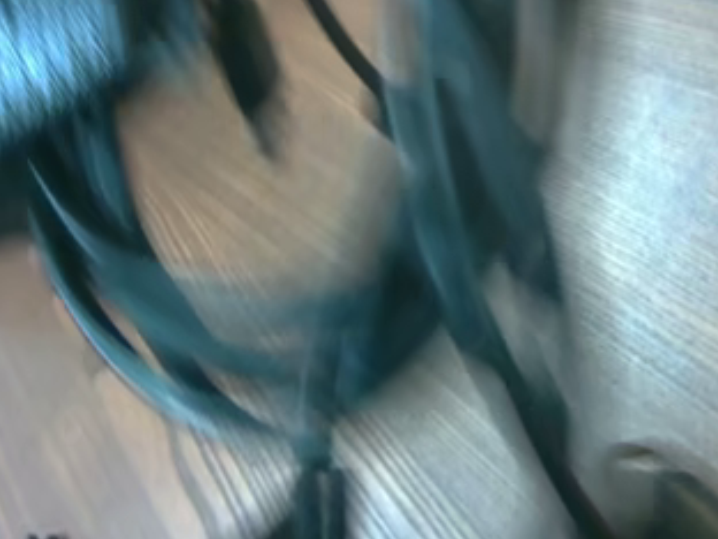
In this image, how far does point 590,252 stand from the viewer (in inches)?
13.25

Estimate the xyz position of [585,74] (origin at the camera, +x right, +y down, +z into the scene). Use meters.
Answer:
(0.118, -0.101, 0.370)

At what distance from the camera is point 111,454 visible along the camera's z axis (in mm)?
556

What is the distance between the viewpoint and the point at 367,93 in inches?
19.28

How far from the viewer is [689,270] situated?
0.983 ft

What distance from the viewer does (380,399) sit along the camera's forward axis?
1.312 feet

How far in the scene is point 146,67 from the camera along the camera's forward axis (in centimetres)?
9.4

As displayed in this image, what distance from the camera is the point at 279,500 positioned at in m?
0.429

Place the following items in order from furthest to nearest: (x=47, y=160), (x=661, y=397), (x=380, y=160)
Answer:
1. (x=380, y=160)
2. (x=661, y=397)
3. (x=47, y=160)

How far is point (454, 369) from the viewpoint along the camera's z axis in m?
0.372

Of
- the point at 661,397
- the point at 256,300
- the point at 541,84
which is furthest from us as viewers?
the point at 256,300

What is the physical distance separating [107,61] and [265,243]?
424 mm

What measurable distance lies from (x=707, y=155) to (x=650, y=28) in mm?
82

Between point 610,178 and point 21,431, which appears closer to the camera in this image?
point 610,178

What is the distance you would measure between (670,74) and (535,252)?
108mm

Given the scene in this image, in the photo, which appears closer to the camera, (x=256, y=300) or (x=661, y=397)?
(x=661, y=397)

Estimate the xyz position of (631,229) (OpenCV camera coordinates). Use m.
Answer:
(0.125, -0.018, 0.325)

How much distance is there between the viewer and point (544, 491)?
1.044 ft

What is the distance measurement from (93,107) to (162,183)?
549mm

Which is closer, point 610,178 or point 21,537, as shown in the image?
point 610,178

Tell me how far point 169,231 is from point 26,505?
0.745 feet

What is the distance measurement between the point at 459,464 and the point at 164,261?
12.60 inches

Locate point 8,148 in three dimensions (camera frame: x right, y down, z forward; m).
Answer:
(-0.044, -0.016, 0.104)
